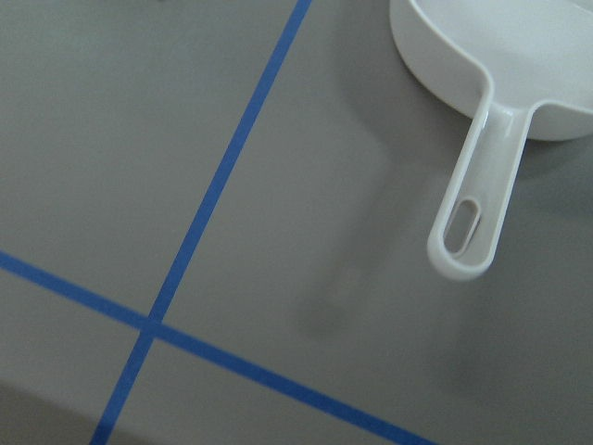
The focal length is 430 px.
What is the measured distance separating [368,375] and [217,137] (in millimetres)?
196

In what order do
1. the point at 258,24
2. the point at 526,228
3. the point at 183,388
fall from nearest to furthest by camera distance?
the point at 183,388 → the point at 526,228 → the point at 258,24

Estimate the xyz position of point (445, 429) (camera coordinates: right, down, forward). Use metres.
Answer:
(0.097, 0.134, 0.281)

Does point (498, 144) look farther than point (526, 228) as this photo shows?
No

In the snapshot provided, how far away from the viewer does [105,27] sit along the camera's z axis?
12.90 inches

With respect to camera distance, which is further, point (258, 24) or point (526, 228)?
point (258, 24)

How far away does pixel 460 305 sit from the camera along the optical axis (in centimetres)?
29.7

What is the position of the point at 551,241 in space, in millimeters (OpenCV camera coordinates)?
(182, 12, 308)

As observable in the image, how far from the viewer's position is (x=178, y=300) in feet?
0.954

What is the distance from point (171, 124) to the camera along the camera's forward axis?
31.5 cm

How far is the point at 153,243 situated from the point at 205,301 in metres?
0.054

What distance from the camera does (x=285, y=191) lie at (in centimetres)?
30.8

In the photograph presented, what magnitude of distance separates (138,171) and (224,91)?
0.285 ft

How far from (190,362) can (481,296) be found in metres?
0.203

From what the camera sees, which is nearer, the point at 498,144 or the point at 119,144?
the point at 498,144

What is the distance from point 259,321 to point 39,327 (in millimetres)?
145

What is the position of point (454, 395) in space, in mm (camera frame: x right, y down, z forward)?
(104, 113, 285)

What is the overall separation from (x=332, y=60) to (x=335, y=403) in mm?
247

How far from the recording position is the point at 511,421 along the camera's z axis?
28.3 cm

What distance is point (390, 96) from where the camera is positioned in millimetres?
325

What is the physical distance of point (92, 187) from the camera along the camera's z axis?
304 mm

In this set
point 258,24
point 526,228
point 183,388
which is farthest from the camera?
point 258,24

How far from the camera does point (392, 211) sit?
30.8 centimetres
